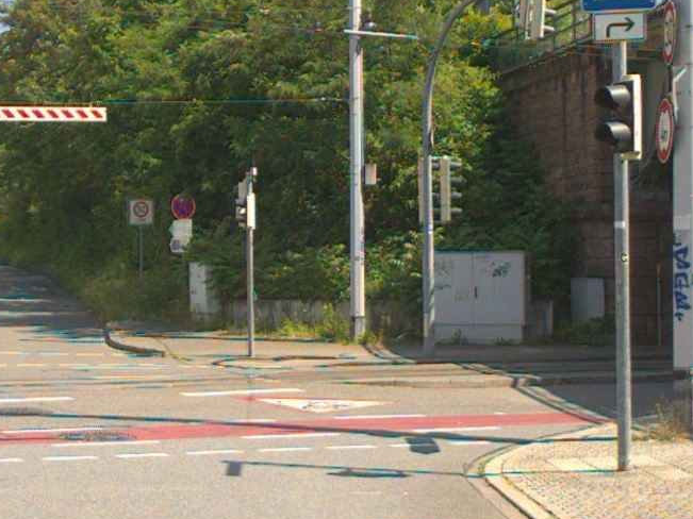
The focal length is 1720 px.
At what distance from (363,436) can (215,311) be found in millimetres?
20666

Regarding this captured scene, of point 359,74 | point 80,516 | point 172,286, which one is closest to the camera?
point 80,516

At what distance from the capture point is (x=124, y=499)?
1213 cm

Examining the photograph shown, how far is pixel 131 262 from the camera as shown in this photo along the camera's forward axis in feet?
169

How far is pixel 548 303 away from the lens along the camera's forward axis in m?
34.3

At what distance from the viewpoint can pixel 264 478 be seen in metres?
13.5

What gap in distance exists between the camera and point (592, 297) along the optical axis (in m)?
34.3

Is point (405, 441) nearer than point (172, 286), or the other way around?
point (405, 441)

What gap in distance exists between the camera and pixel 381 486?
13209 millimetres

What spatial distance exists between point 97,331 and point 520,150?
33.8ft

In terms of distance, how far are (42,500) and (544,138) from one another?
27.5m

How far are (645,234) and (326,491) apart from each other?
2239 cm

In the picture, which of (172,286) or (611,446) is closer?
(611,446)

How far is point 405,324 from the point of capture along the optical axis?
116 ft

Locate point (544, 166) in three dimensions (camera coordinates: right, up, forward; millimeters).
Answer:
(4354, 1944, 38012)

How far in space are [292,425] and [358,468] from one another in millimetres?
3410

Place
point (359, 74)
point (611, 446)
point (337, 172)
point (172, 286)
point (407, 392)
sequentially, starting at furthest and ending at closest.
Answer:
point (172, 286)
point (337, 172)
point (359, 74)
point (407, 392)
point (611, 446)

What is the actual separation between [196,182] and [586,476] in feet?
92.9

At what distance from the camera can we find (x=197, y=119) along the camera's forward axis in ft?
129

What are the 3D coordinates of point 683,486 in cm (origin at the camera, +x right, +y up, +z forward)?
(245, -158, 1259)

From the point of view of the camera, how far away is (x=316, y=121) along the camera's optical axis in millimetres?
37526

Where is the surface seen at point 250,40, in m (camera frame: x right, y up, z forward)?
(-2.14, 4.60, 38.03)

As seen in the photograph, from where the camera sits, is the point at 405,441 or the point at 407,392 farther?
the point at 407,392
